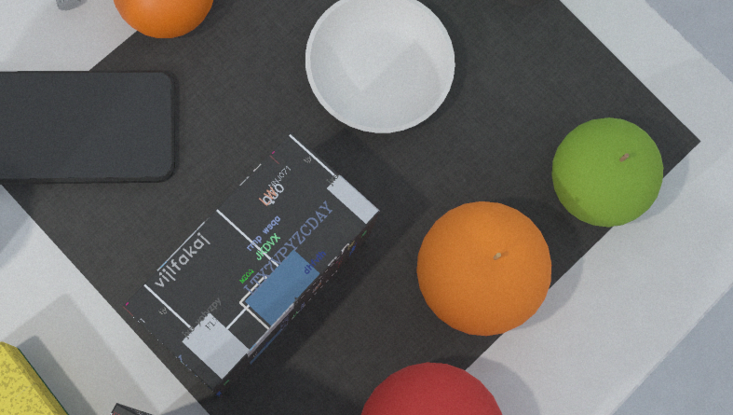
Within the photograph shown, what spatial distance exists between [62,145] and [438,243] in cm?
23.3

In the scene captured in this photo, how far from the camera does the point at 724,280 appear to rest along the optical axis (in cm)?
71.2

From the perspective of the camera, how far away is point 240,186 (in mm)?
626

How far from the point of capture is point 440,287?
25.19 inches

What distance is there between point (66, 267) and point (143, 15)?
0.509 feet

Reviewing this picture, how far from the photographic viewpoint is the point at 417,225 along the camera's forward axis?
70.4 centimetres

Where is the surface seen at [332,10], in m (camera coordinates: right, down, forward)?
(-0.021, -0.120, 0.708)

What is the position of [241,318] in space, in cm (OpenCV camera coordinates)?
(-6.6, 5.9, 61.1)

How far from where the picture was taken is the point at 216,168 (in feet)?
2.303

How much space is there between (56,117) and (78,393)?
0.540 feet

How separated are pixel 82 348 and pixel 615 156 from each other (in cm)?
32.7

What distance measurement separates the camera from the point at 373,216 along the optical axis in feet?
2.062

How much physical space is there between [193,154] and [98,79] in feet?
0.239

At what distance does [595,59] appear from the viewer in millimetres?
735

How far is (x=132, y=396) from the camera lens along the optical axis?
0.671m

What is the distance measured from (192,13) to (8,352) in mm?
220

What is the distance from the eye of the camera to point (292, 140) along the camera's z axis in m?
0.633

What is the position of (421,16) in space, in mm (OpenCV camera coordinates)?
(34, -118, 715)
